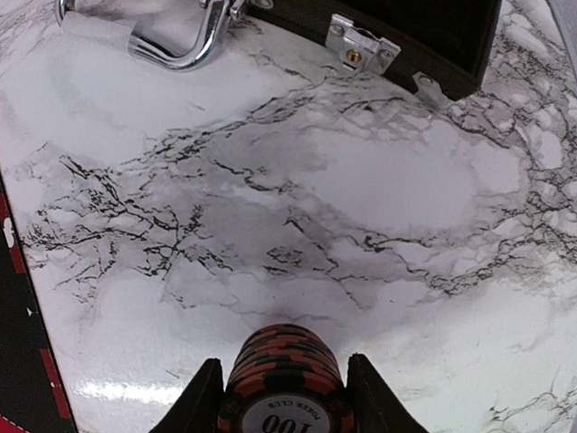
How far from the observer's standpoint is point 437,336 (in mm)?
127

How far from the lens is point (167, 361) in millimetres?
124

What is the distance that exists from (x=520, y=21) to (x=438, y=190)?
0.130 m

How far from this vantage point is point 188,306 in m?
0.124

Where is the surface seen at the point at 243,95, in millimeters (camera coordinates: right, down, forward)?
(-19, -51, 124)

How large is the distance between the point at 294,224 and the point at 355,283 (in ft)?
0.116

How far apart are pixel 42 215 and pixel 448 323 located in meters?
0.201

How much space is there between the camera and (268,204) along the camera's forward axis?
12.5 cm

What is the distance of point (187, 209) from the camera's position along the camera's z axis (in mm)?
124

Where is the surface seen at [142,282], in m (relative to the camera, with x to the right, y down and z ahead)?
(-0.063, 0.028, 0.124)

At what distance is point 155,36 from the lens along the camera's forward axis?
0.123 m

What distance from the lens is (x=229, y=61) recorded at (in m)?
0.124

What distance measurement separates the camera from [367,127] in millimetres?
126

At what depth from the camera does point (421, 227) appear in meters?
0.127

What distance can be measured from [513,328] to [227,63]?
0.626ft

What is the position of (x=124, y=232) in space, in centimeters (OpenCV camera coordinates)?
(-7.1, 0.7, 12.3)

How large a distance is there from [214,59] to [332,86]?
5.3 centimetres

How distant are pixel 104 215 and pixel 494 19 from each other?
0.188 meters
